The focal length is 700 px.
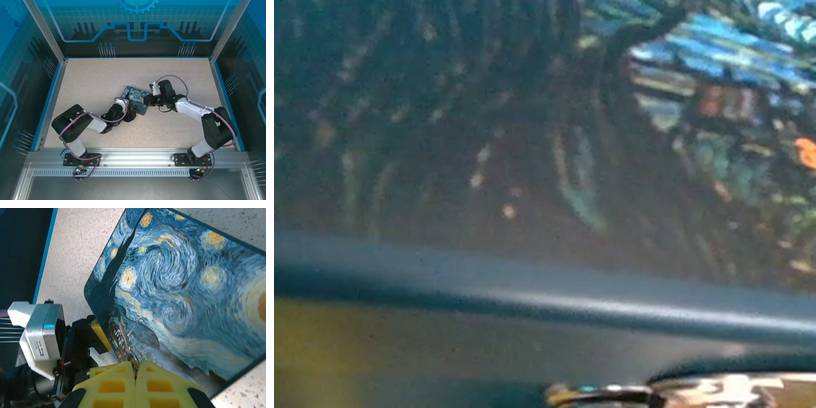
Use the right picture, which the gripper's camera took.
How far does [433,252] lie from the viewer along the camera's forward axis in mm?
45

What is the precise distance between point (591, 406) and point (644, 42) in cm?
3.5

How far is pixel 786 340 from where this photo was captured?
51 millimetres

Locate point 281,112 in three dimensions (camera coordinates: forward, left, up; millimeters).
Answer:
(45, 17, 6)

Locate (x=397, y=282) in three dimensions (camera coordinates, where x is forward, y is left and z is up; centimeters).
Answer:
(4.4, 0.9, -0.5)

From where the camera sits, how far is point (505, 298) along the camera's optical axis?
0.04 metres

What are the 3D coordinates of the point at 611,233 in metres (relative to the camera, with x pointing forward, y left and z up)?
(0.048, -0.005, -0.002)

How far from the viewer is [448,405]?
0.07 meters

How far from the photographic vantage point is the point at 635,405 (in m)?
0.07

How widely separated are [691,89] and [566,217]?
0.02 meters

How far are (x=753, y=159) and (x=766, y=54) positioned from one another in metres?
0.01

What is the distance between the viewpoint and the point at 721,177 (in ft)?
0.17

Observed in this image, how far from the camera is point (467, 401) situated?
7.0 cm

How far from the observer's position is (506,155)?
0.159ft

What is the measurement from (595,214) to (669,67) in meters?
0.01

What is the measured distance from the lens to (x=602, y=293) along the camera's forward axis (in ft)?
0.15
